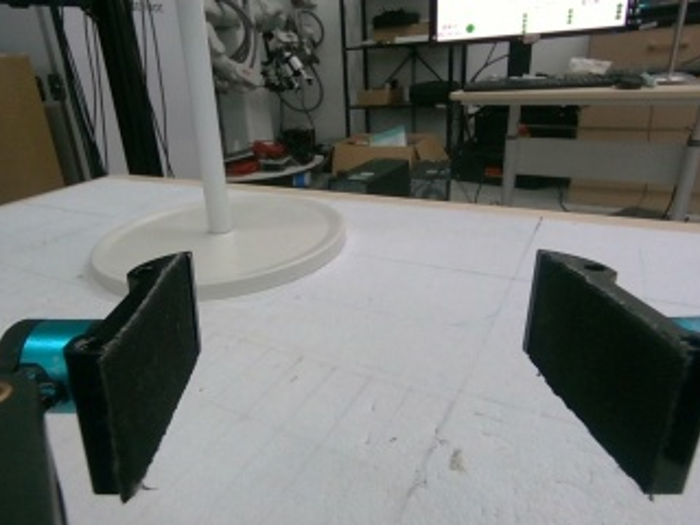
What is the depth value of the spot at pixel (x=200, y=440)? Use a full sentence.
Looking through the camera, the spot at pixel (x=200, y=440) is about 7.5 inches away.
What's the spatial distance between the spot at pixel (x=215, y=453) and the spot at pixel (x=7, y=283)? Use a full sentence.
Measured point to point, the spot at pixel (x=215, y=453) and the spot at pixel (x=7, y=283) are 10.7 inches apart.
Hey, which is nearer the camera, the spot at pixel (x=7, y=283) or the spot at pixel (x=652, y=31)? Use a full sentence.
Between the spot at pixel (x=652, y=31) and the spot at pixel (x=7, y=283), the nearer to the camera turns out to be the spot at pixel (x=7, y=283).
